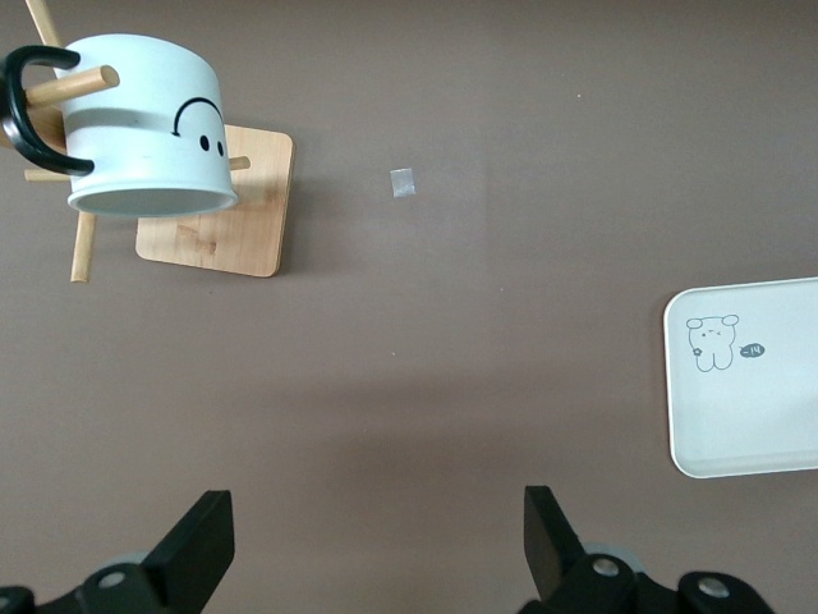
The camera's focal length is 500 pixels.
Operator: The cup seen at <147, 129> - up or down from the gripper axis in the wrist image?
Robot: up
Operator: Is the cup seen at <147, 129> positioned to the left or right of the gripper in this frame?
Robot: left
Operator: Along the line the hand is pointing, how far ahead of the fingertips does the cup seen at <147, 129> lie? I need it in cm.
Robot: 11.9
